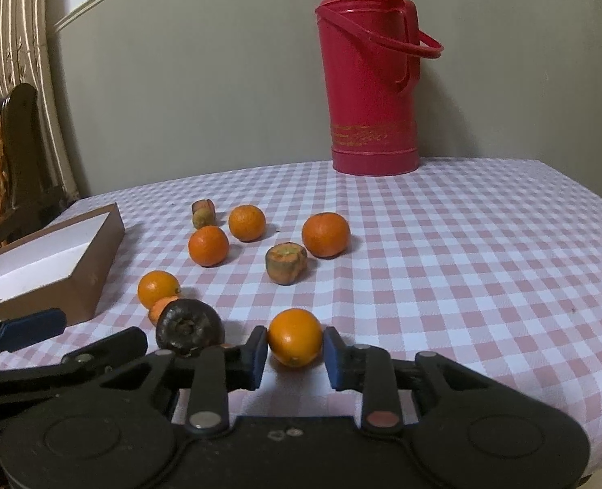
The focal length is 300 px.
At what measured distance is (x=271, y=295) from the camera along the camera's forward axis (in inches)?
8.69

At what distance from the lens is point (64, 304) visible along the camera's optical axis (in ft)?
0.643

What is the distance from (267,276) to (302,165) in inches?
13.83

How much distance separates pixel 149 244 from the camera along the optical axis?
0.334m

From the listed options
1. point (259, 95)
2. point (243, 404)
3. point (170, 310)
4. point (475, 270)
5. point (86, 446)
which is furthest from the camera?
point (259, 95)

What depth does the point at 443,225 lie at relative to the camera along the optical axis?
0.934 ft

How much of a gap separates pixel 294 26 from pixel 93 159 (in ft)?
1.950

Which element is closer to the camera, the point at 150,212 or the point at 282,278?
the point at 282,278

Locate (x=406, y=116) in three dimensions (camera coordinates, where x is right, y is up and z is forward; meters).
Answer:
(0.163, 0.198, 0.416)

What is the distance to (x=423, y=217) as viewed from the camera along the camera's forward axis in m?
0.308

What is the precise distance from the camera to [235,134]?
591 millimetres

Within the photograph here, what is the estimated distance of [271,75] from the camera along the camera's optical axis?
0.524 metres

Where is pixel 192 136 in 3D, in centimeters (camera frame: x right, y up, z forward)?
(-23.5, 23.8, 60.0)

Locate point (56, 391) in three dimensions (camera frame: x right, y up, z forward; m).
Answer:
(-0.078, -0.046, 0.064)

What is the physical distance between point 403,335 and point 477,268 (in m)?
0.101

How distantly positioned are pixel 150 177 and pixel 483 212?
2.245 ft

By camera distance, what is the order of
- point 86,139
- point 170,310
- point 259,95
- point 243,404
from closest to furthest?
point 243,404, point 170,310, point 259,95, point 86,139

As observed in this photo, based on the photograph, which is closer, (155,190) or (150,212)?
(150,212)

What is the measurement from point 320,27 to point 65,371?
50.9 cm

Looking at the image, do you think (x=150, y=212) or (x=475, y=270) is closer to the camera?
(x=475, y=270)

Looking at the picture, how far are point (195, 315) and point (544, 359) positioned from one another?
8.27 inches

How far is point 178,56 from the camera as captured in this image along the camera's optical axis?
0.516 m

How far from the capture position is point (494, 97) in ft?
1.546
